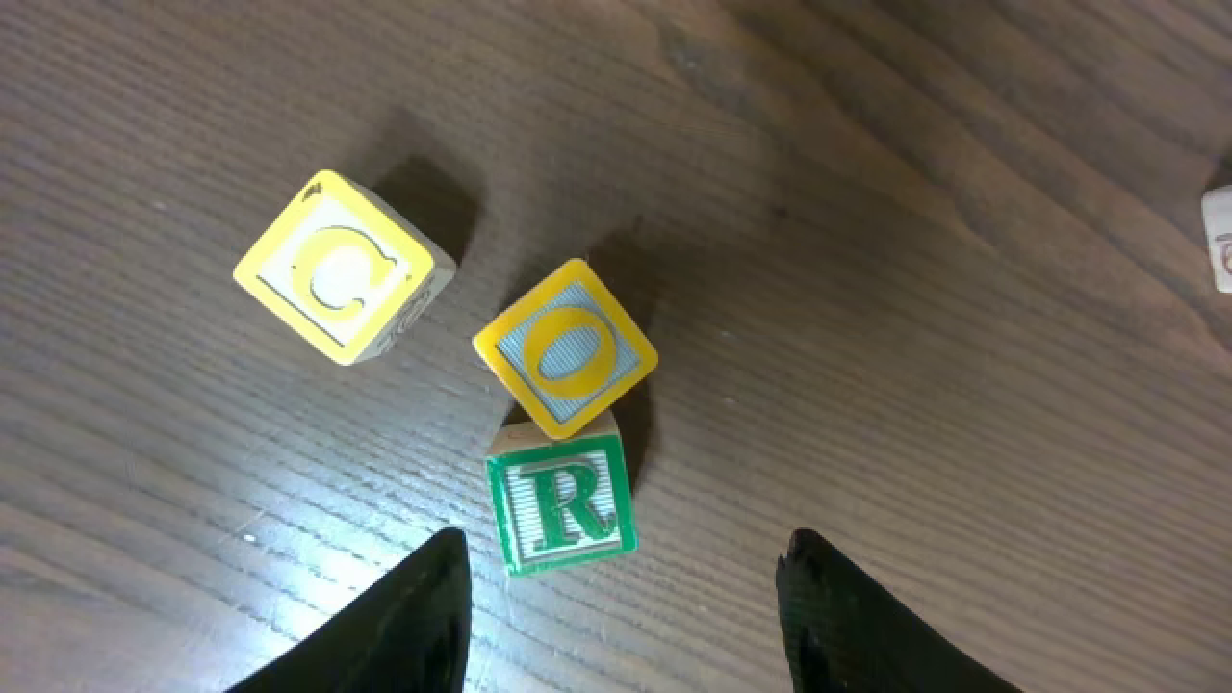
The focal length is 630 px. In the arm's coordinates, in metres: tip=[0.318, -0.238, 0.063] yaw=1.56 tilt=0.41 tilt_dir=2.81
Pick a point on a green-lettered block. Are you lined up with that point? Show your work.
Green-lettered block: pixel (563, 501)
Going straight down, the gripper lands at: (590, 489)
Error right in the image ≈ -0.006 m
Error up in the image ≈ -0.002 m
Image right, in the arm's axes = (cos(yaw), sin(yaw)) = (cos(1.56), sin(1.56)) = (0.011, 1.000)
Image up, in the arm's axes = (-sin(yaw), cos(yaw)) = (-1.000, 0.011)
Move = error right × image right + error up × image up = -0.006 × (0.011, 1.000) + (-0.002) × (-1.000, 0.011) = (0.002, -0.006) m
Target = tip + move = (0.318, -0.238) + (0.002, -0.006) = (0.320, -0.244) m
Length of the move = √(0.002² + (-0.006)²) = 0.006 m
Lined up (within 0.02 m)? 0.006 < 0.02, so yes
